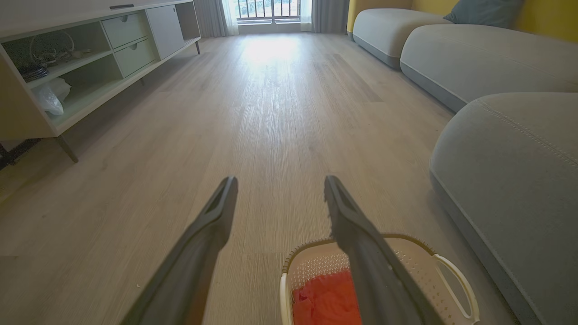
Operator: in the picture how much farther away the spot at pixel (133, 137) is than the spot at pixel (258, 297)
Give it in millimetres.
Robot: 549 mm
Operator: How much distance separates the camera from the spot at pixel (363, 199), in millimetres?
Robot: 692 mm
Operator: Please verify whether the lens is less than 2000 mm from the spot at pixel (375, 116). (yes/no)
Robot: yes
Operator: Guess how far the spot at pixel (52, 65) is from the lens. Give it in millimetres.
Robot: 856 mm
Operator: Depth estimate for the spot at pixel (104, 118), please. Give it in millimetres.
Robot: 1203 mm
